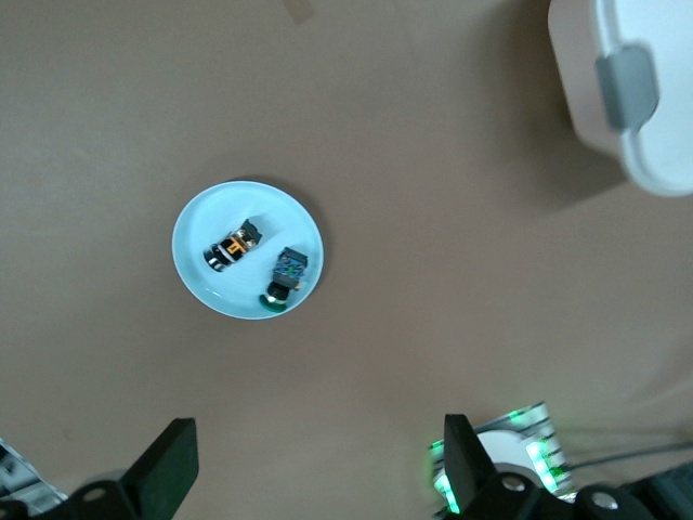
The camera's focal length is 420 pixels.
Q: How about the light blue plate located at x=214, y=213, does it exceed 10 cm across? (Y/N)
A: Y
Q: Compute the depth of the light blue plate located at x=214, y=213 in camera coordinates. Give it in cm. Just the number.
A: 51.4
